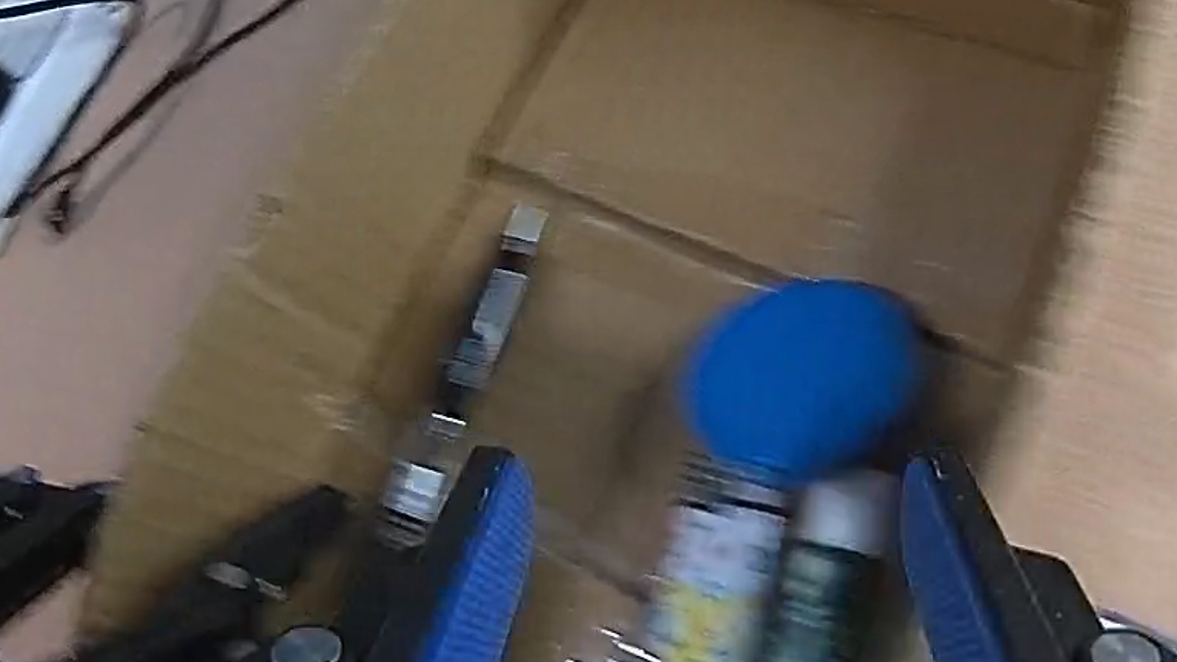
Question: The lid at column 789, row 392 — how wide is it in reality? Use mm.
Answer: 52mm

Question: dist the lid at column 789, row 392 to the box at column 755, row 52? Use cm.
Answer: 10.3cm

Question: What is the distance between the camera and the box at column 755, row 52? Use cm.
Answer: 25.9cm

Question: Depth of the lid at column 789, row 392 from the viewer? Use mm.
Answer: 199mm

